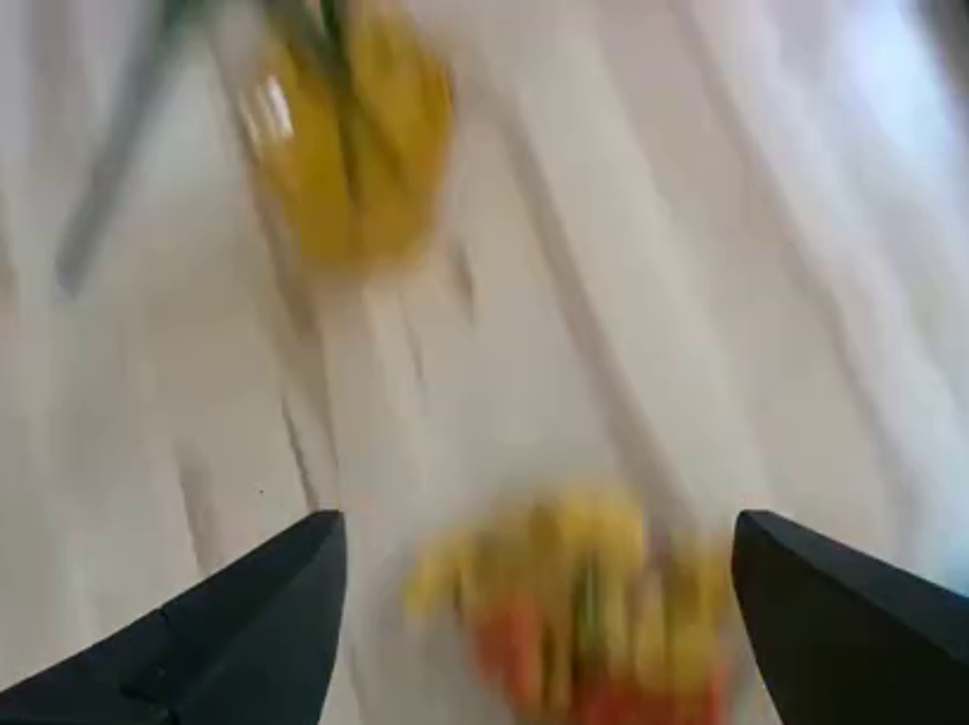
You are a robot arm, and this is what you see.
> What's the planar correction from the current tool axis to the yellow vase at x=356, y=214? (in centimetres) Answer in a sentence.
The gripper should go 5.5 centimeters to the left and 2.9 centimeters up.
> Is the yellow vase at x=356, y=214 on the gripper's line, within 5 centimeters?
nope
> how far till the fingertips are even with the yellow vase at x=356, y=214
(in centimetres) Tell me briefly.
17.2 centimeters.
